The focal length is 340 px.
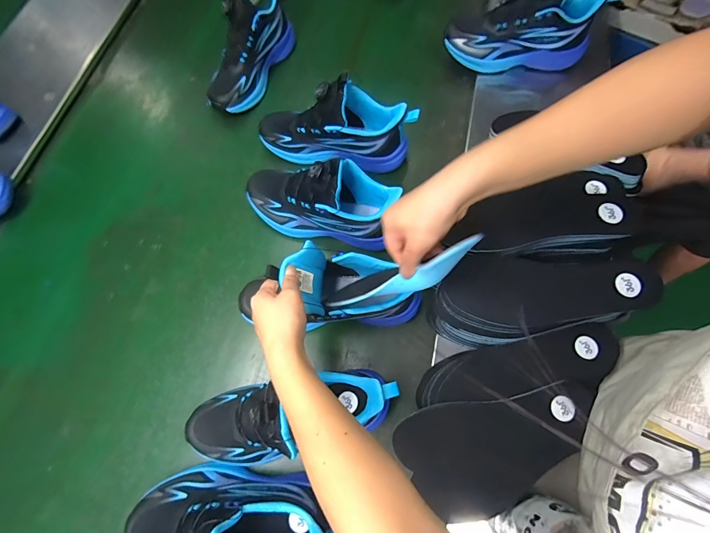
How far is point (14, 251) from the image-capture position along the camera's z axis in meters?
0.605

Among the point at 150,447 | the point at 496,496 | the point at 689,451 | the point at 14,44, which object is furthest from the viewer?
the point at 14,44

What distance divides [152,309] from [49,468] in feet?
0.800

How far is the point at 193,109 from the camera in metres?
0.677

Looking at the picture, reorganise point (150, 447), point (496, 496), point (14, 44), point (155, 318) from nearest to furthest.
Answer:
1. point (496, 496)
2. point (150, 447)
3. point (155, 318)
4. point (14, 44)

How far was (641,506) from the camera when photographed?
0.181 metres

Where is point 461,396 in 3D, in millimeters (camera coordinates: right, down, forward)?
(131, 160, 418)

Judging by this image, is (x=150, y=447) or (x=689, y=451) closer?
(x=689, y=451)

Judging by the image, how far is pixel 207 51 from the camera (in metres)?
0.988

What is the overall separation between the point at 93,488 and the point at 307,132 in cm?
59.0

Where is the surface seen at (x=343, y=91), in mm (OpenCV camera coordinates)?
(-16, -246, 477)

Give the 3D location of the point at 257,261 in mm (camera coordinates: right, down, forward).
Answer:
(-161, -9, 560)

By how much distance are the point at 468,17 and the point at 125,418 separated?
873mm

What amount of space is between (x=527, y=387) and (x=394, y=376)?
0.558ft

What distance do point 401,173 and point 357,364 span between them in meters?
0.351

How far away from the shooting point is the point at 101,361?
518mm

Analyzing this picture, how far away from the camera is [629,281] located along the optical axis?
0.389m

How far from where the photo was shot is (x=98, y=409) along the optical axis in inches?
19.39

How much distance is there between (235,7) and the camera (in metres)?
0.586

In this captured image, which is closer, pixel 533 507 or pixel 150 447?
pixel 533 507

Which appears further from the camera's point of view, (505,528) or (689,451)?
(505,528)

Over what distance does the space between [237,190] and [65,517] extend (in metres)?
0.520

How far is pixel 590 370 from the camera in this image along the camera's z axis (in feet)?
1.354
